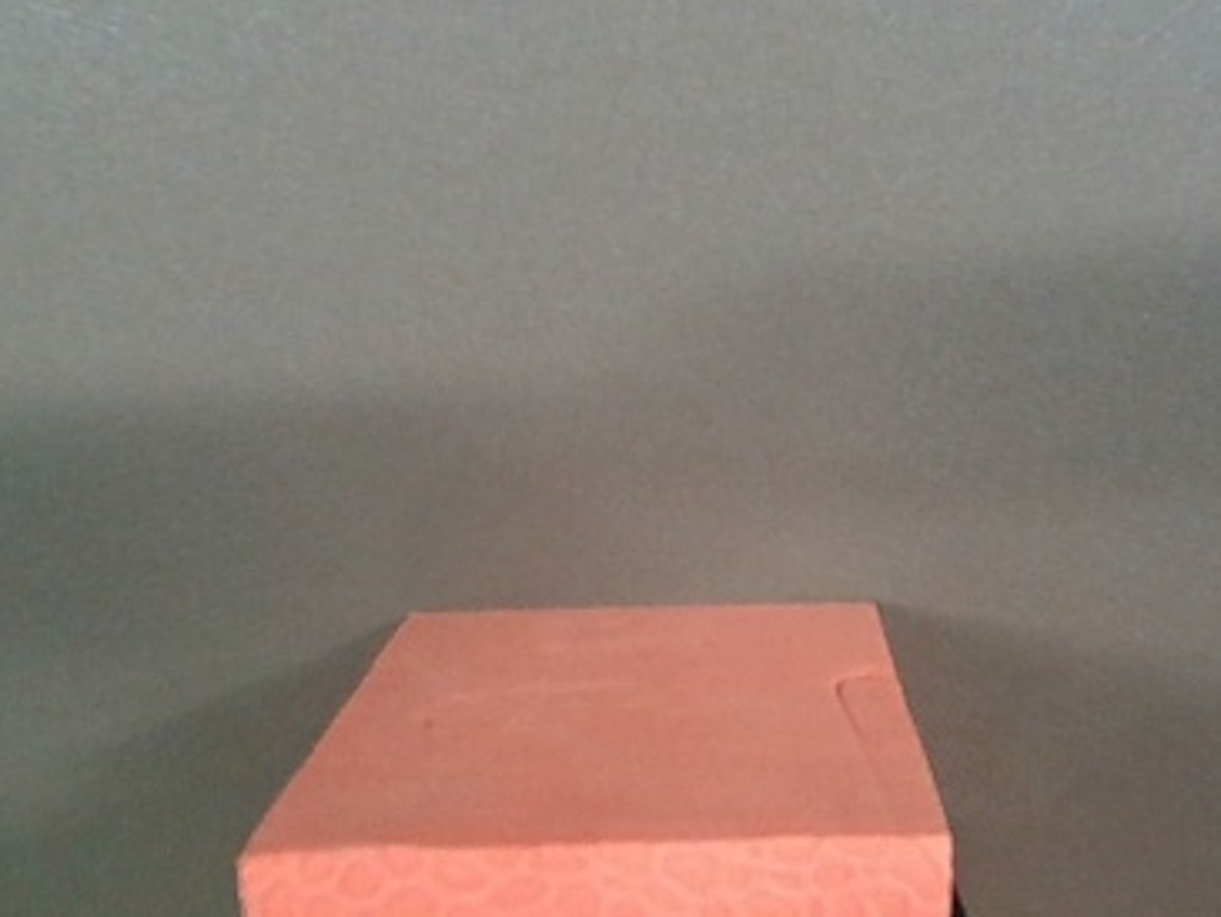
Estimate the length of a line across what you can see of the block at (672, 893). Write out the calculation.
Actual size: about 5.8 cm
Edges: (242, 902), (951, 888)
Size in the image = sqrt((951 - 242)^2 + (902 - 888)^2) = 709 px
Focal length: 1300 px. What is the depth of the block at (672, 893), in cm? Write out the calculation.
Depth = focal length * actual size / size in the image = 1300 * 5.8 / 709 = 10.6 cm
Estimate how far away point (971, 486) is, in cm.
16.3
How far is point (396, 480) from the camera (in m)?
0.161
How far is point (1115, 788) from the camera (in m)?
0.173
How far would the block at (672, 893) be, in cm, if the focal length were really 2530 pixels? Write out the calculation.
Depth = focal length * actual size / size in the image = 2530 * 5.8 / 709 = 20.7 cm
